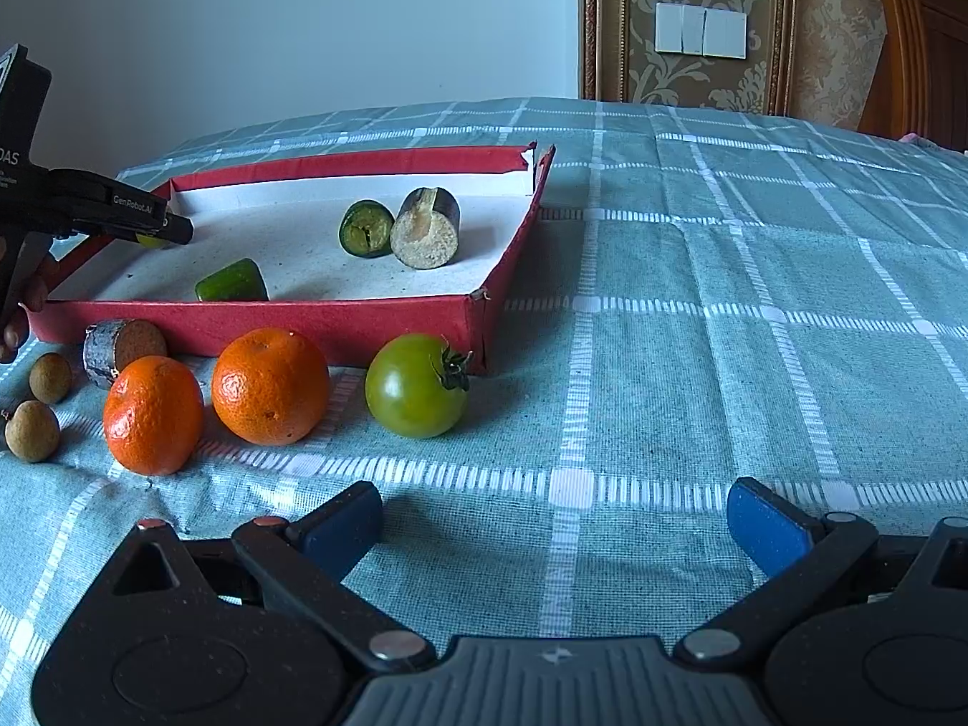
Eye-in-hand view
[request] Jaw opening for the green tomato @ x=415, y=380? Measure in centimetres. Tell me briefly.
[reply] The breadth of the green tomato @ x=415, y=380 is about 3.3 centimetres.
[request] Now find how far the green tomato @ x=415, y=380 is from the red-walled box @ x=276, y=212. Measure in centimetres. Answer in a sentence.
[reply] A straight line from the red-walled box @ x=276, y=212 to the green tomato @ x=415, y=380 would be 26.1 centimetres long.
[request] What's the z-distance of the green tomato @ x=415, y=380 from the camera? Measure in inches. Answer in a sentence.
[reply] In this image, the depth of the green tomato @ x=415, y=380 is roughly 6.4 inches.
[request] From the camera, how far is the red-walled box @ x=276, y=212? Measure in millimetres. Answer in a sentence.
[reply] The distance between the lens and the red-walled box @ x=276, y=212 is 338 millimetres.
